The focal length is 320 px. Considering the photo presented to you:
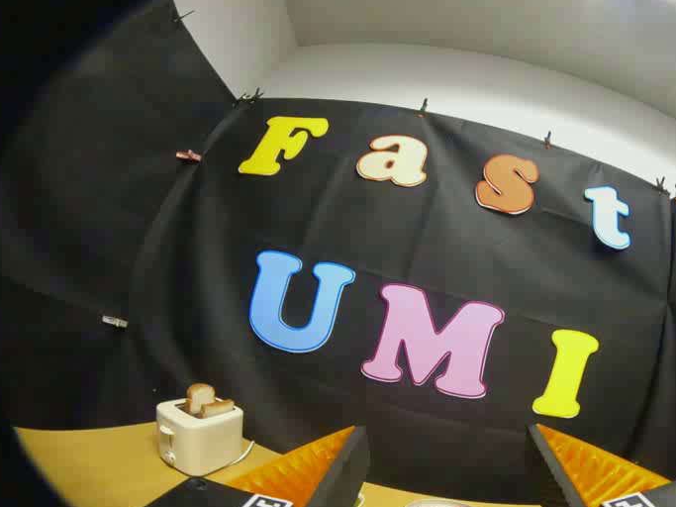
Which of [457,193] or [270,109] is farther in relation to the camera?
[270,109]

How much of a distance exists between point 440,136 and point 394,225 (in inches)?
18.11

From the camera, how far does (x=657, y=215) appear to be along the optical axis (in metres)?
0.743

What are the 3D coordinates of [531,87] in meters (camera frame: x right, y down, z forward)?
(0.956, -1.151, 1.390)

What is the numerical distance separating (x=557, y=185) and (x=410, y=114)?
64.5cm

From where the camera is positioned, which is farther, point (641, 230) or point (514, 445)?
point (641, 230)

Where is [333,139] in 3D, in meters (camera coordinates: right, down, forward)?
(-0.050, -0.497, 1.187)

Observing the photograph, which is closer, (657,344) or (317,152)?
(657,344)

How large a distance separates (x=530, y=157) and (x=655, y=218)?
21.49 inches

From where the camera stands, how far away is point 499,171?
0.961 meters

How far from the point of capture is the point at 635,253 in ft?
2.337

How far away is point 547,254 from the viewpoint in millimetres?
796

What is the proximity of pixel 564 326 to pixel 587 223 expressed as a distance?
0.410m

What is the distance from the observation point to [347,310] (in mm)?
884

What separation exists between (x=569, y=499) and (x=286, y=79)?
2210 mm

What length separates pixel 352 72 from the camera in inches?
65.34

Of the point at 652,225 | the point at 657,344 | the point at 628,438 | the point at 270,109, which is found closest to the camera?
the point at 628,438

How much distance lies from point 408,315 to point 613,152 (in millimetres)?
1286

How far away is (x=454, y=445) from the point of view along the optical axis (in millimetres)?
660

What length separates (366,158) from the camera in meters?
1.100

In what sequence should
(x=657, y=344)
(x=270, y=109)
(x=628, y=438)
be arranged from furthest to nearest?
(x=270, y=109)
(x=657, y=344)
(x=628, y=438)

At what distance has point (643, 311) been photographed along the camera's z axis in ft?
2.071

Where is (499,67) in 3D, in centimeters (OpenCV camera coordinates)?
(81.8, -136.8, 152.0)
